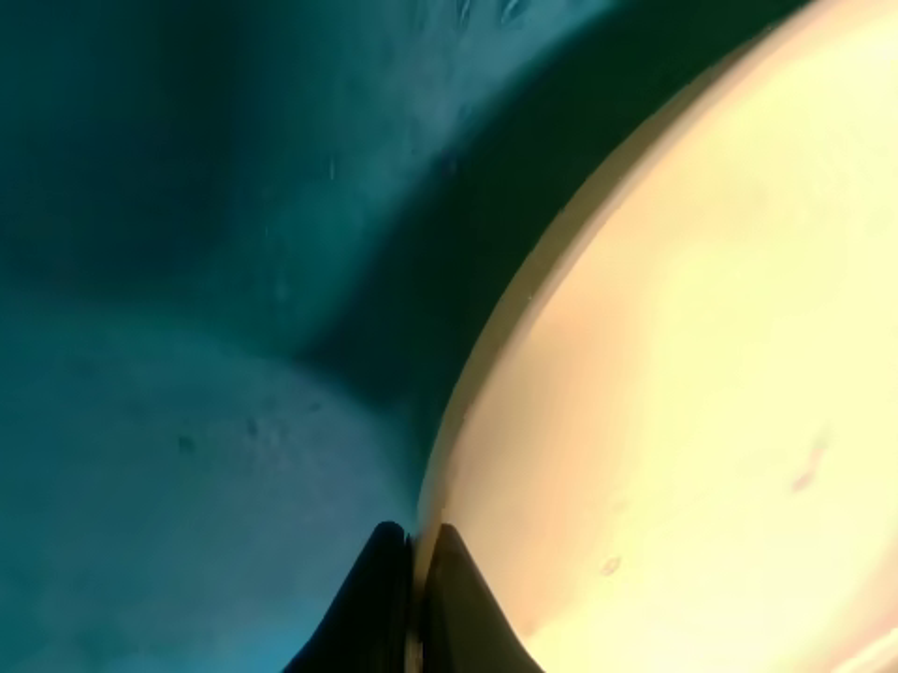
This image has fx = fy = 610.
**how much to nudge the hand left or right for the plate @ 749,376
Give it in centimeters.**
Right by 5.4 centimeters

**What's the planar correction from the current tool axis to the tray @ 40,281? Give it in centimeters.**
Left by 5.7 centimeters / up by 3.9 centimeters

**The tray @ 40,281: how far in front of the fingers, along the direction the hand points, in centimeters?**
Approximately 1.6 centimeters

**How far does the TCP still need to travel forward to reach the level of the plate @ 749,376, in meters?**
Approximately 0.013 meters

